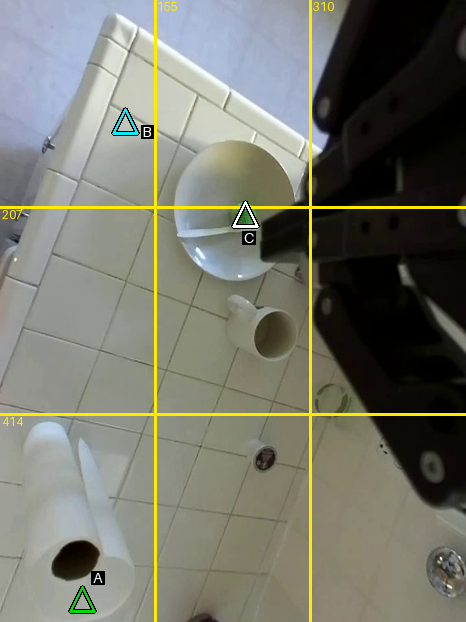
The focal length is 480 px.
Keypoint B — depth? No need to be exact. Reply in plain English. Along the camera's viewing axis, keypoint B is 69 cm out.
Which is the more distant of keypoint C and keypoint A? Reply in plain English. As for keypoint C and keypoint A, the farther away is keypoint C.
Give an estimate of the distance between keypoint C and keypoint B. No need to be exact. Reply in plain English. The segment joining keypoint C and keypoint B has a length of 22 cm.
